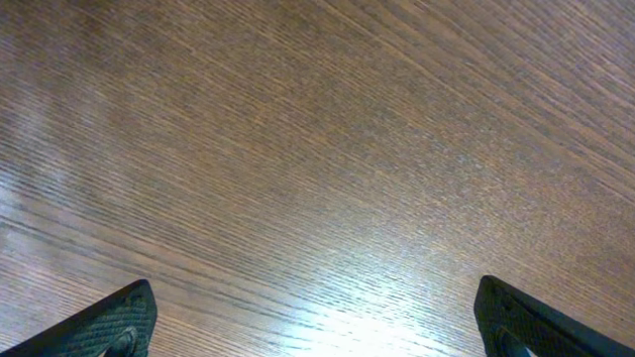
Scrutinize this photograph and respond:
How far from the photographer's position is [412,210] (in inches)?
7.02

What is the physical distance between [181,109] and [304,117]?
0.059 meters

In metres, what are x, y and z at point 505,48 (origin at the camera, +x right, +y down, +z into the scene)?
(0.094, -0.065, 0.163)

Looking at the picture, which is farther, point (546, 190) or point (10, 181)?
point (546, 190)

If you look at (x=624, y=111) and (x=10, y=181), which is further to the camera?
(x=624, y=111)

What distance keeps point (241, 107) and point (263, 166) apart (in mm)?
31

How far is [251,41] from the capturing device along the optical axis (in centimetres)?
15.2

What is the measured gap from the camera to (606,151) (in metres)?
0.182

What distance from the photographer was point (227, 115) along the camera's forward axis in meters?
0.158

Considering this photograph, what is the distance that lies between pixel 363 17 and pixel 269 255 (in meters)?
0.129

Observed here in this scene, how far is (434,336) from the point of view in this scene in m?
0.199

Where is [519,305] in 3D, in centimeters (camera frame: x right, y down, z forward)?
(4.7, 3.0, 7.6)

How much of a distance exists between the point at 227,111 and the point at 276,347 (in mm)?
136

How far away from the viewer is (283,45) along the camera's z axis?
0.153 metres

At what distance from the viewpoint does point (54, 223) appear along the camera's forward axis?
161mm

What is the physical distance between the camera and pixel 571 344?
6.1 cm
